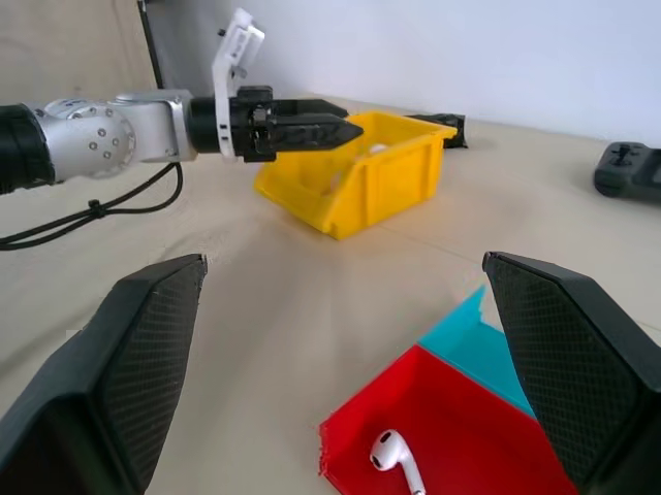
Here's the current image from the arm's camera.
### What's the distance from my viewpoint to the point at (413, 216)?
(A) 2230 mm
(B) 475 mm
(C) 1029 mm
(B) 475 mm

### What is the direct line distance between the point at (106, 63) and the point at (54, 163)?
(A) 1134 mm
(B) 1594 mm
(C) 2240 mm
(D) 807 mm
(D) 807 mm

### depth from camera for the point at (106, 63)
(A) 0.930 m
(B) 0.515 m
(A) 0.930 m

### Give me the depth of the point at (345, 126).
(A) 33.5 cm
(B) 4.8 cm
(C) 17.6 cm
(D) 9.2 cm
(A) 33.5 cm

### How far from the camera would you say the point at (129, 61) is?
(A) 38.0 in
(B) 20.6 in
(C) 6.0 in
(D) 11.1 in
(A) 38.0 in

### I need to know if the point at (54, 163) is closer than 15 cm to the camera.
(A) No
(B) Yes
(A) No

